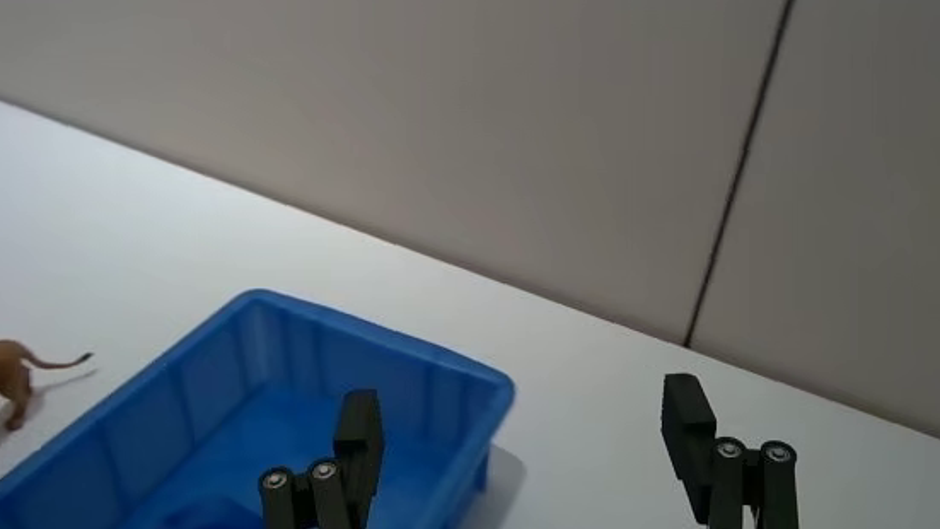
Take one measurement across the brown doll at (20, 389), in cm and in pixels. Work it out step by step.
Real size ≈ 4.7 cm
Edge pixels: (15, 428), (27, 347)
Size in pixels = √((27 - 15)² + (428 - 347)²) = 82 px
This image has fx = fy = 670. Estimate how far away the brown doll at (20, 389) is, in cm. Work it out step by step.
Distance from the camera = focal length · real size / size in pixels = 670 · 4.7 / 82 = 38.4 cm
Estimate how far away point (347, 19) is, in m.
0.52
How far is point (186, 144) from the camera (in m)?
0.66
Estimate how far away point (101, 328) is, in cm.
47.0
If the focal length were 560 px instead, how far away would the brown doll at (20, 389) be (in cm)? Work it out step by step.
Distance from the camera = focal length · real size / size in pixels = 560 · 4.7 / 82 = 32.1 cm
